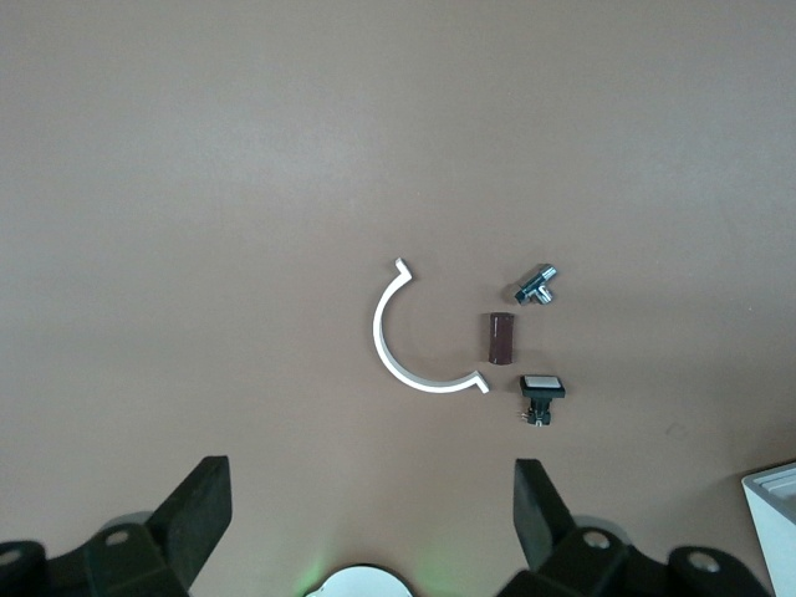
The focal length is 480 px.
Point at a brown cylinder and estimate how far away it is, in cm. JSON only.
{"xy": [501, 322], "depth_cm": 58.5}
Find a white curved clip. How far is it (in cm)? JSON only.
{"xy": [416, 382], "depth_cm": 61.3}
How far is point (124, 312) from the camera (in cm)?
64.7
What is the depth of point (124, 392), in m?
0.669
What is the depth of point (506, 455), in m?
0.641
